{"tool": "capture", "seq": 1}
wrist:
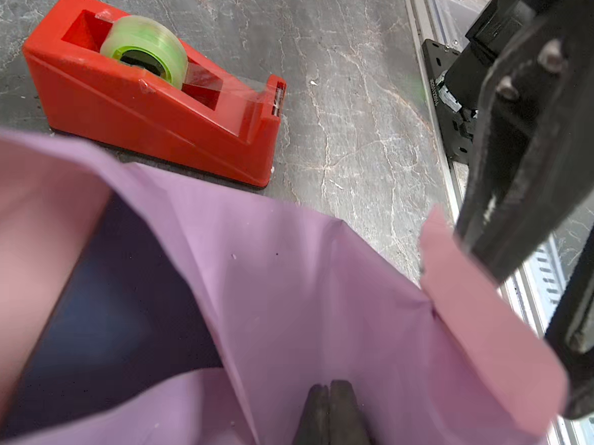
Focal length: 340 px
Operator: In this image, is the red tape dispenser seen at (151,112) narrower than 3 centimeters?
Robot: No
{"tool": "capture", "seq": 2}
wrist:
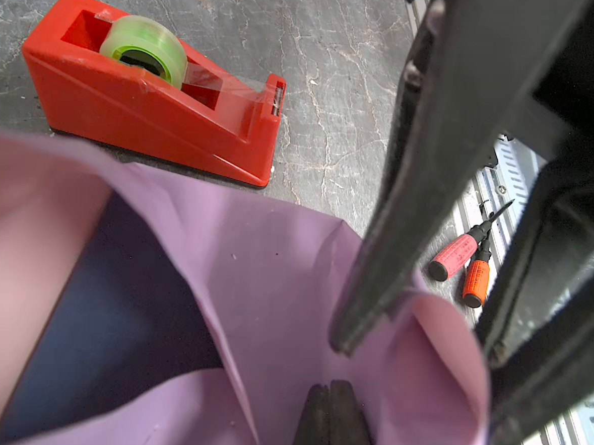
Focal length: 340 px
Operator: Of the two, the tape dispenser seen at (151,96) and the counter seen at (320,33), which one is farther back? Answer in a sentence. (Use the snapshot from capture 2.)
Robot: Of the tape dispenser seen at (151,96) and the counter seen at (320,33), the one with the larger depth is the counter.
